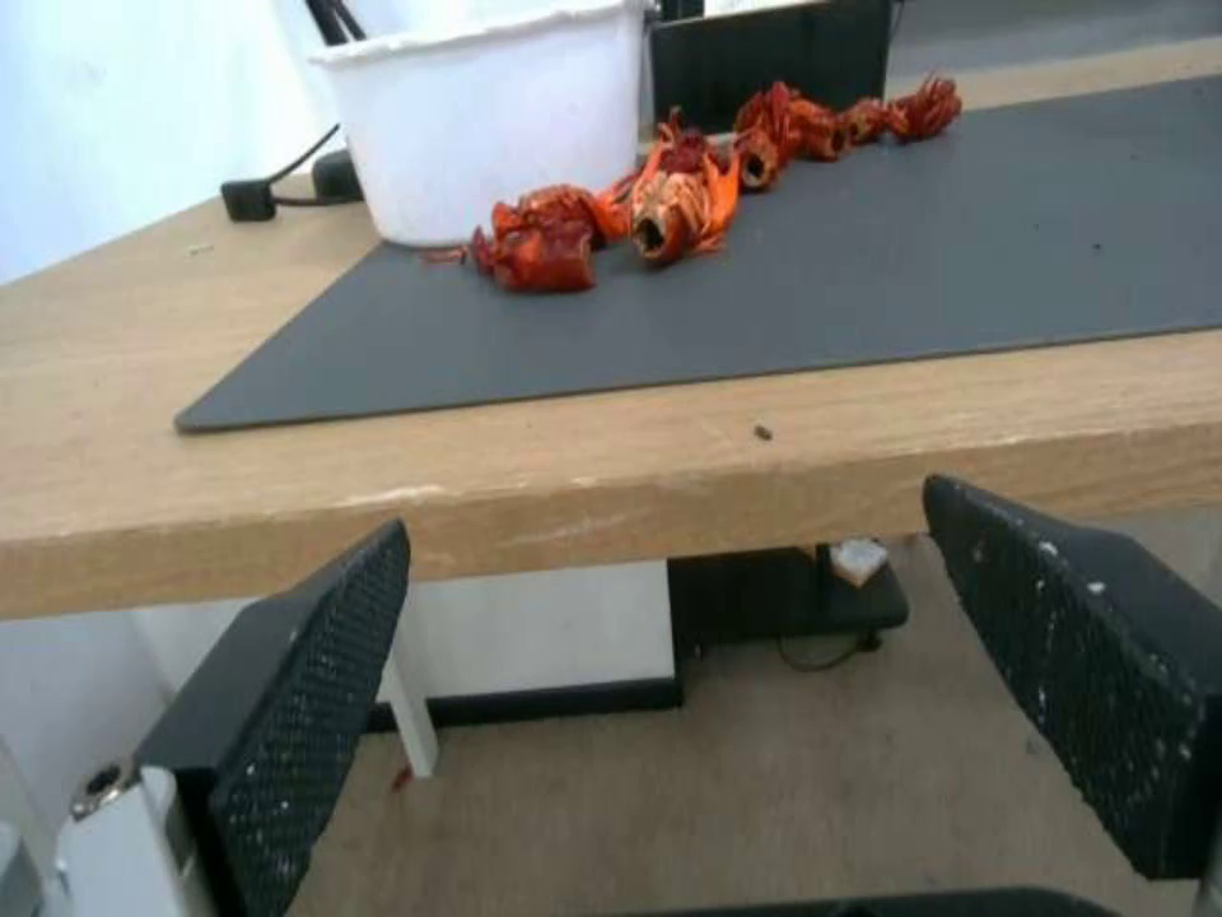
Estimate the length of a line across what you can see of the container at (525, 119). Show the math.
Actual span ≈ 18.0 cm
Edges: (352, 152), (638, 98)
Span in pixels = √((638 - 352)² + (152 - 98)²) = 291 px
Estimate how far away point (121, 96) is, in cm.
73.7
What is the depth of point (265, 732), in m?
0.075
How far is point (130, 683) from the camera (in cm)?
112.1
